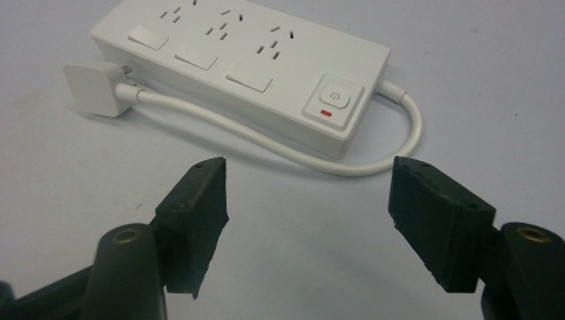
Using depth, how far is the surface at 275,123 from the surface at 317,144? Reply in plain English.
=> Approximately 3.1 centimetres.
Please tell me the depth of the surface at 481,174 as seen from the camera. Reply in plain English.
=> Roughly 18.4 centimetres from the viewpoint.
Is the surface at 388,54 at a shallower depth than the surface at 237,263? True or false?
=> false
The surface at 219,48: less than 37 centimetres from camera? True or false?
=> true
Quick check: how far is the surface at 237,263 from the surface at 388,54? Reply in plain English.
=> Roughly 17.0 centimetres.
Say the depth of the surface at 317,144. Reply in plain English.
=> Roughly 18.5 centimetres.
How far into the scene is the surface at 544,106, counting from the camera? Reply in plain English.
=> Its depth is about 20.5 centimetres.
